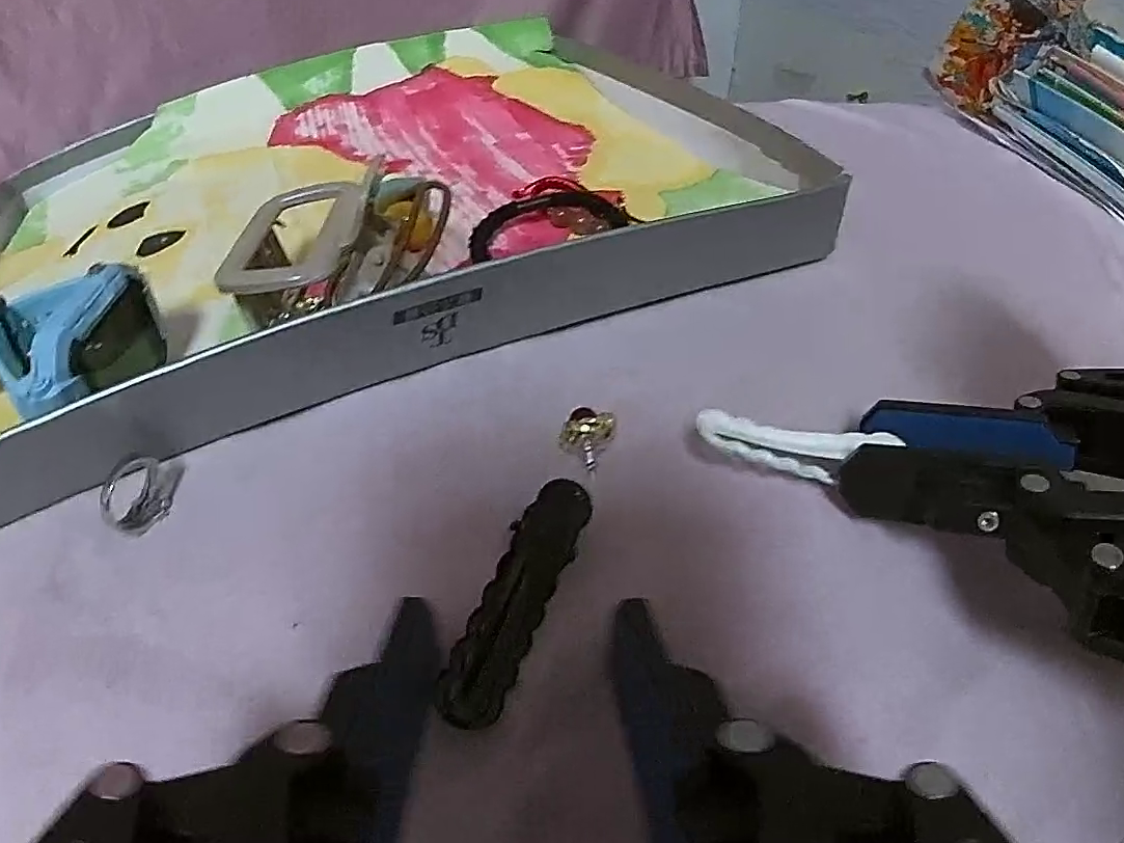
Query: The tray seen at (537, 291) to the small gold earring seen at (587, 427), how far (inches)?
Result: Estimated: 1.6 in.
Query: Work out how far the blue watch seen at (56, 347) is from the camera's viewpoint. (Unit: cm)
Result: 12.3 cm from the camera.
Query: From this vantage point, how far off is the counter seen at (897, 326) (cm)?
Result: Somewhere near 19.9 cm.
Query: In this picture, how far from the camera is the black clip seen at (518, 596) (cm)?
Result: Roughly 12.5 cm.
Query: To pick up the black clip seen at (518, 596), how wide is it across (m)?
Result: 0.014 m
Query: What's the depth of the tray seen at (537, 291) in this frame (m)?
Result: It's roughly 0.168 m from the lens.
